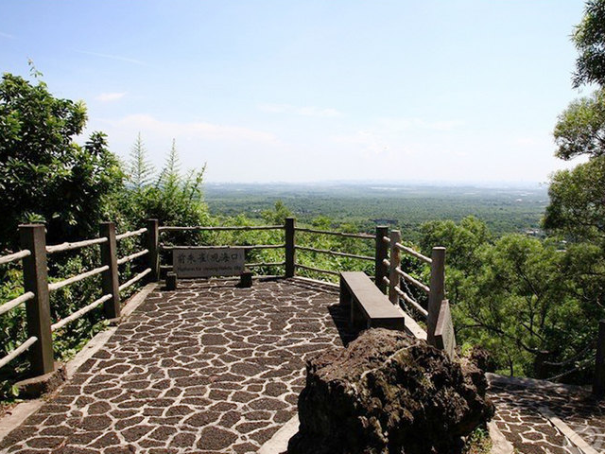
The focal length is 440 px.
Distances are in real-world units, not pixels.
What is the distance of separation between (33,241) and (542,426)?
6.03 m

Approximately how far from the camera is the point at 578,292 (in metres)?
15.3

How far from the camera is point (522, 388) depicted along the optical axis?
7.40 m

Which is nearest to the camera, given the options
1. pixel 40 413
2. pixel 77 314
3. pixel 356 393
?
pixel 356 393

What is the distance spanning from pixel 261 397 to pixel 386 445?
1.90 m

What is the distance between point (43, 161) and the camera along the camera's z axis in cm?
704

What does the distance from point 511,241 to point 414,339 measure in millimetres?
18331

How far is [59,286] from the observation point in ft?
14.9

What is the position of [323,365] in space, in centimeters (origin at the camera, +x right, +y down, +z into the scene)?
(14, 88, 276)

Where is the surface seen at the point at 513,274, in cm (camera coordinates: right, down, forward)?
(941, 213, 1912)

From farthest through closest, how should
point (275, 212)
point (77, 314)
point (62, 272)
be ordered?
1. point (275, 212)
2. point (62, 272)
3. point (77, 314)

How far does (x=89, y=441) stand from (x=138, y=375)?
3.72ft

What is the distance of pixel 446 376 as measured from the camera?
2.83 m

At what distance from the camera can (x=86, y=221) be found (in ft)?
23.7

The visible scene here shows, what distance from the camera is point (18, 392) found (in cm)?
383

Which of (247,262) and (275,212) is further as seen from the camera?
(275,212)

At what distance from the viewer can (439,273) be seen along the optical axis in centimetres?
496

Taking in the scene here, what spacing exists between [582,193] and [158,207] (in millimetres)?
12139

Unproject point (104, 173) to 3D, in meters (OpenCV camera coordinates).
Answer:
(-3.25, -0.88, 7.24)

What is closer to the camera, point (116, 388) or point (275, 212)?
point (116, 388)

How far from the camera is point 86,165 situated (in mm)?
7027

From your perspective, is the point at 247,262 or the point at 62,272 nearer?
the point at 62,272

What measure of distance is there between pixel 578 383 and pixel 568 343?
5.11ft
